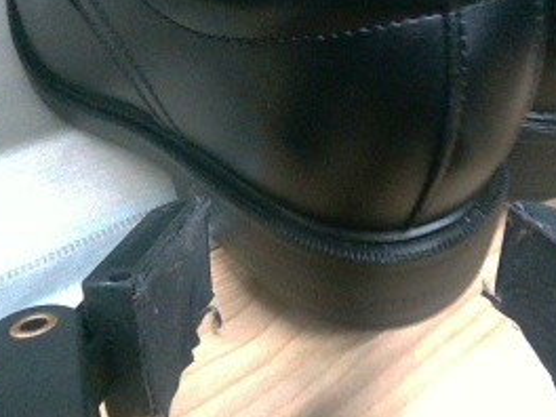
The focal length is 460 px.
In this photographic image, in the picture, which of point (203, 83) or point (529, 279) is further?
point (203, 83)

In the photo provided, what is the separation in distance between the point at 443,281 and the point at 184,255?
0.07m

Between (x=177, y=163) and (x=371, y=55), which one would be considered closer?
(x=371, y=55)

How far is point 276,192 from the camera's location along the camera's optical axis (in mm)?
119

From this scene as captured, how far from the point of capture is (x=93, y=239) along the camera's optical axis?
169mm

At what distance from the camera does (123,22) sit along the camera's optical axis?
0.413 feet

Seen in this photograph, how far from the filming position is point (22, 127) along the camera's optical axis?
20.1cm

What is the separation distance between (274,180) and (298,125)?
0.02 m

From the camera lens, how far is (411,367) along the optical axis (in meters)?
0.14

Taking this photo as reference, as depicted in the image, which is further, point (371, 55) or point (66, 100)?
point (66, 100)

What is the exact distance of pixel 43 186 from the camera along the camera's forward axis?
0.18 metres

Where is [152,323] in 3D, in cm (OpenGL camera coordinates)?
(-2.0, -1.8, -7.4)

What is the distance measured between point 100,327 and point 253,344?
0.279ft

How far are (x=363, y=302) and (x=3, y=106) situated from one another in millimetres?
180

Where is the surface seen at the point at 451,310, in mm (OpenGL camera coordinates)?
(61, -36, -156)

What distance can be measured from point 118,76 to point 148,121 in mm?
16

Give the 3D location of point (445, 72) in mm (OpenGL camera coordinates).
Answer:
(32, 26, -86)

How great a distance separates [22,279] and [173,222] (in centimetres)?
9.9

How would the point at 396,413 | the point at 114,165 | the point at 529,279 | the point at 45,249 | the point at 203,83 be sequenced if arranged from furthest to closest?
the point at 114,165
the point at 45,249
the point at 396,413
the point at 203,83
the point at 529,279

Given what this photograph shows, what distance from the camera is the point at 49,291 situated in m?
0.16

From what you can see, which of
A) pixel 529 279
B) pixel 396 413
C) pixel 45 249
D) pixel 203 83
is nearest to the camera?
pixel 529 279

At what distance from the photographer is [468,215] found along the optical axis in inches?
4.62

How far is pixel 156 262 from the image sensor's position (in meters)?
0.07
